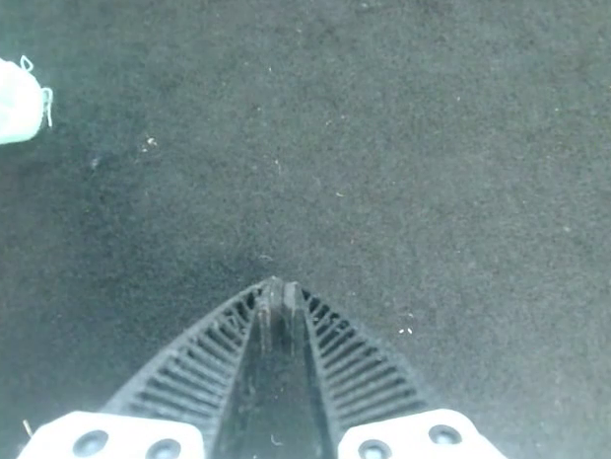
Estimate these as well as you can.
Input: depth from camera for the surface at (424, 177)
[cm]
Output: approximately 16.1 cm
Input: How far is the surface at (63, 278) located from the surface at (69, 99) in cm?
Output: approximately 7.0 cm
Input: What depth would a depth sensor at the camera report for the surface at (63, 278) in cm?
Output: approximately 16.5 cm
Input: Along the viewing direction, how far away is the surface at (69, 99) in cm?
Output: approximately 17.6 cm
